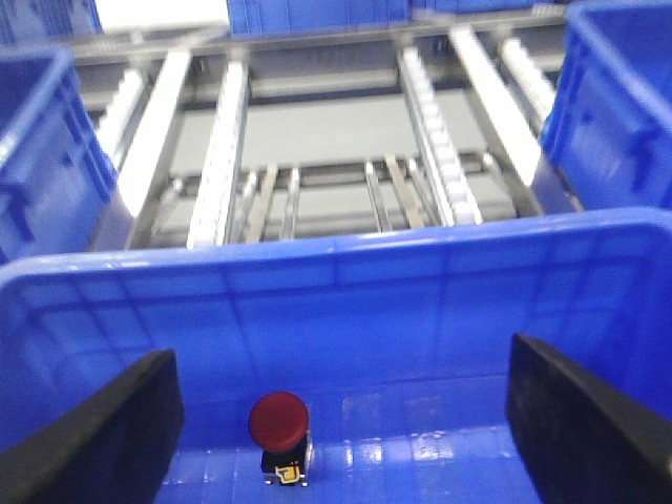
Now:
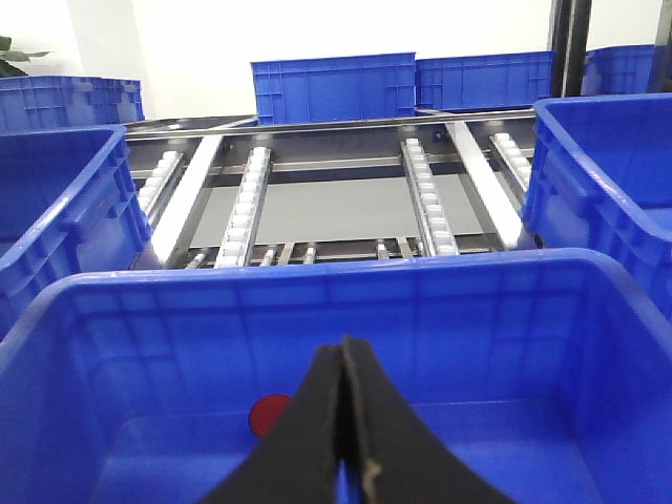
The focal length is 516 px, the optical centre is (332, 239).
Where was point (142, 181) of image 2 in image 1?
[101, 111]
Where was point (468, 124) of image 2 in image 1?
[474, 34]
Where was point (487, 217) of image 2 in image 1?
[499, 145]
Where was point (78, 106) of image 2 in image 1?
[22, 16]
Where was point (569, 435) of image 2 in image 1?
hidden
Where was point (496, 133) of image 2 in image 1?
[504, 44]
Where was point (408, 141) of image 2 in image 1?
[406, 56]
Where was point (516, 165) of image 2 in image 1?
[529, 80]
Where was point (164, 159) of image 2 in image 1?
[125, 81]
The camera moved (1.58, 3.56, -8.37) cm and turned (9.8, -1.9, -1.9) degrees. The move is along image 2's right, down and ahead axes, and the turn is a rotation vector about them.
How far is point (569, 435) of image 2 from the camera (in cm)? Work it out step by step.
Match in image 1: hidden, so can't triangulate
Estimated depth ~ 44.4 cm
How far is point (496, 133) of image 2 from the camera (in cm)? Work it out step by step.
Match in image 1: (504, 44)
Lens distortion: small
Without the rotation = (504, 44) rotated by (-9.8, 1.9, 1.9) degrees = (519, 144)
Shift in x = 519 - 496 = 23 px
Pixels from centre = 519 - 332 = 187 px
Depth = (focal length * move right - pixels from centre * move ahead) / shift = (516 * 1.58 - 187 * (-8.37)) / 23 = (815.28 - (-1565.19)) / 23 = 2380.47 / 23 = 103.5 cm
